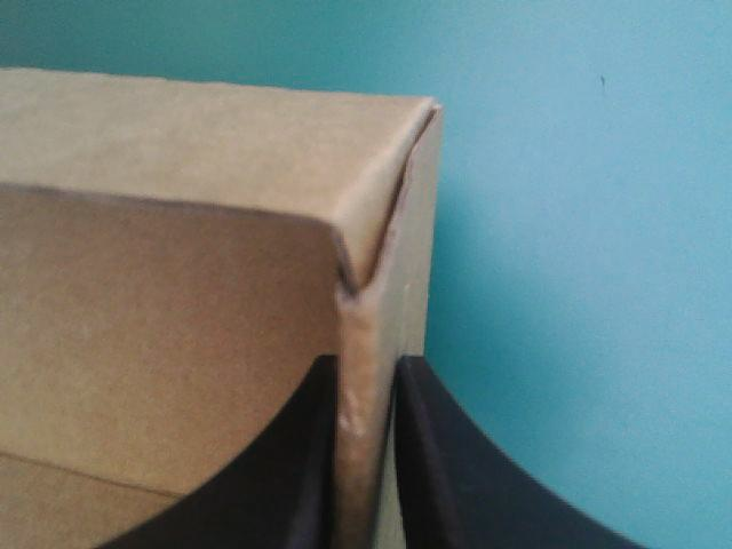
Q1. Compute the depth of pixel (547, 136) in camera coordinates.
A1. 22.4 cm

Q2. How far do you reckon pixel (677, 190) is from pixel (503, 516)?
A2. 18.4 cm

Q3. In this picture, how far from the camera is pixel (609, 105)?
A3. 21.9 cm

